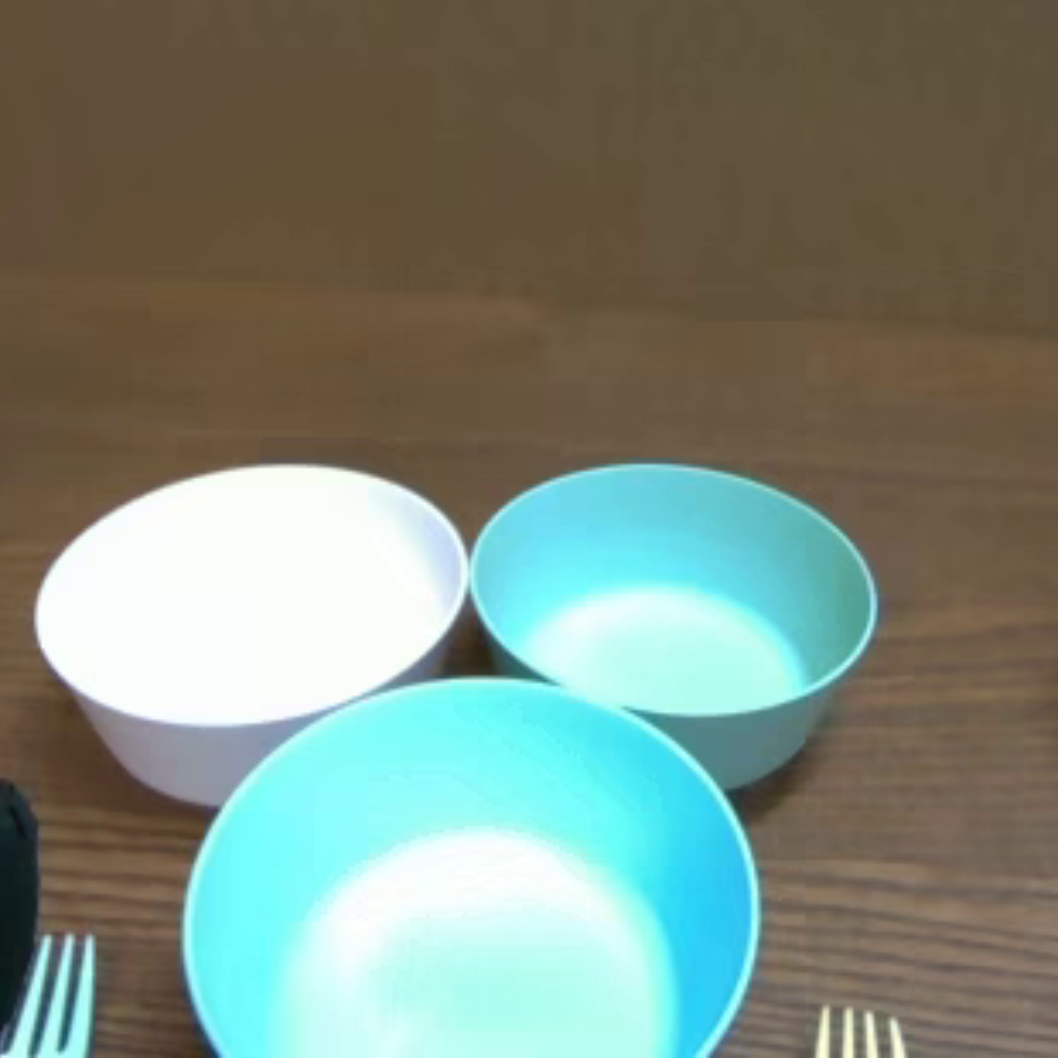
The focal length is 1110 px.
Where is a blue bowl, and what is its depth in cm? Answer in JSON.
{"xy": [476, 892], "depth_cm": 27.8}
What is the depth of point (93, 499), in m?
0.434
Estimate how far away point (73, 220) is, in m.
0.620
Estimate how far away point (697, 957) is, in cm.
24.9
